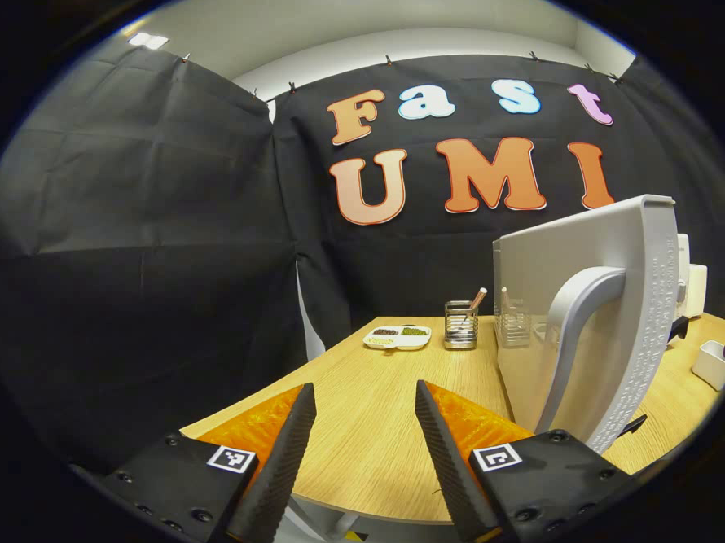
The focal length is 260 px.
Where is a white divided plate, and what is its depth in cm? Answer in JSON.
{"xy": [402, 342], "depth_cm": 58.0}
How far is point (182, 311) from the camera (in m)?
0.582
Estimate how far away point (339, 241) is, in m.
1.019
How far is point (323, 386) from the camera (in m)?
0.389
